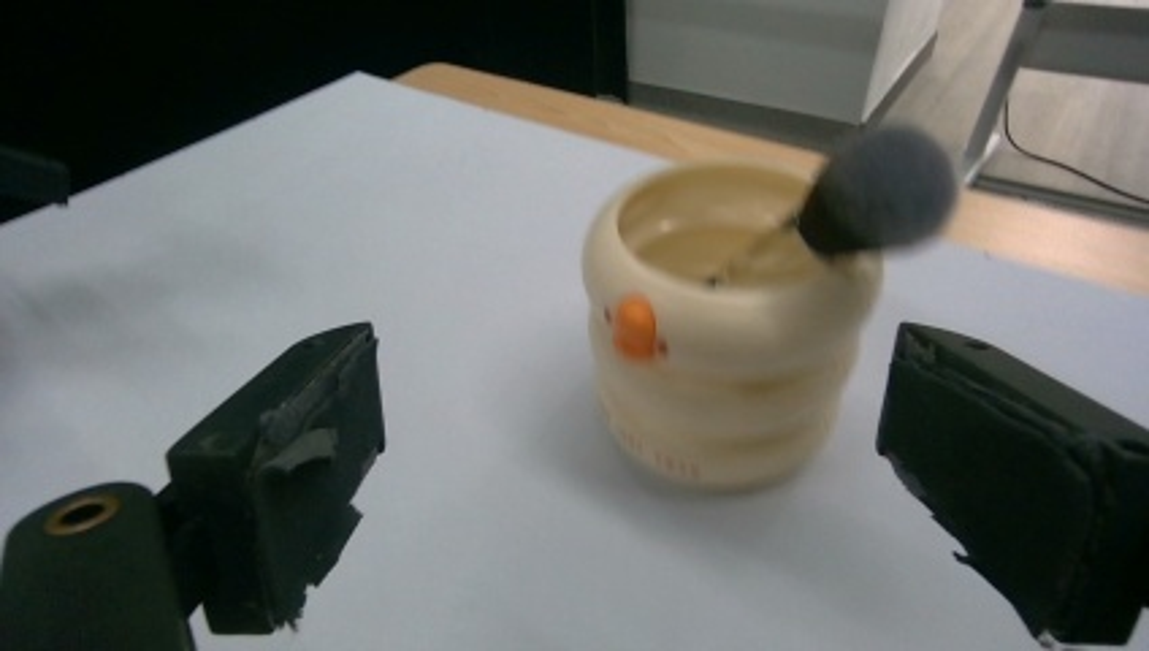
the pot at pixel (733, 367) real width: 10 centimetres
